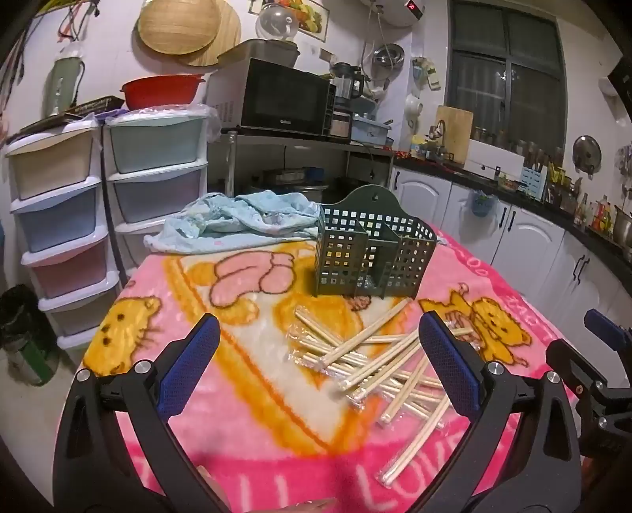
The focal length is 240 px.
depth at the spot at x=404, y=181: 150.9 cm
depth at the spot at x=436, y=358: 8.6 cm
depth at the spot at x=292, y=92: 76.1 cm
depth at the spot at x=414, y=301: 37.3 cm
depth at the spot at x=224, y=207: 51.7 cm
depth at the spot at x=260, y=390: 20.8 cm
